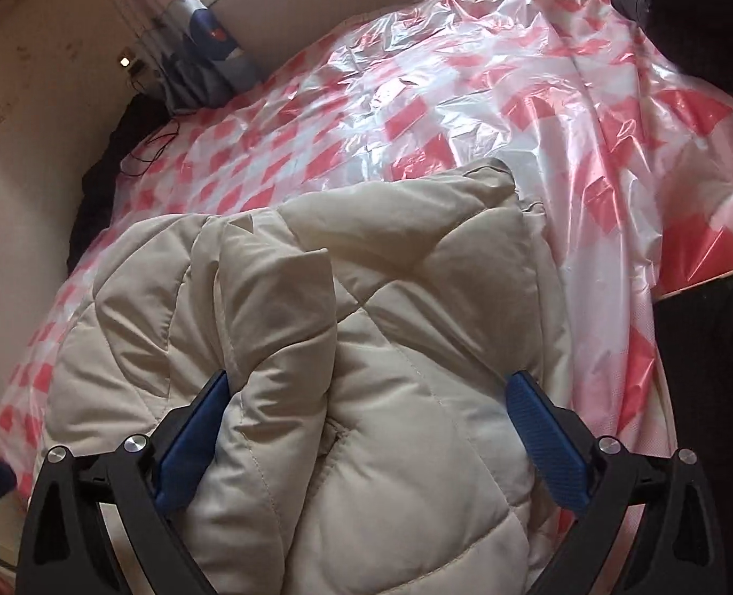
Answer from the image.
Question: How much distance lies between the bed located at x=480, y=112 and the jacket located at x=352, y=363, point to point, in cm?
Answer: Close to 25 centimeters.

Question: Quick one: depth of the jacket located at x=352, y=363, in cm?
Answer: Approximately 11 centimeters.

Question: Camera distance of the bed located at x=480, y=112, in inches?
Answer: Estimated at 10 inches.

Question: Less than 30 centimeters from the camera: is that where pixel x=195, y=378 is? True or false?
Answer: true

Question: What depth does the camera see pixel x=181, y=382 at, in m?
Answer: The camera is 0.12 meters from pixel x=181, y=382.

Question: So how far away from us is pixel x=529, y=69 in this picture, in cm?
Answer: I'd say 24 centimeters.

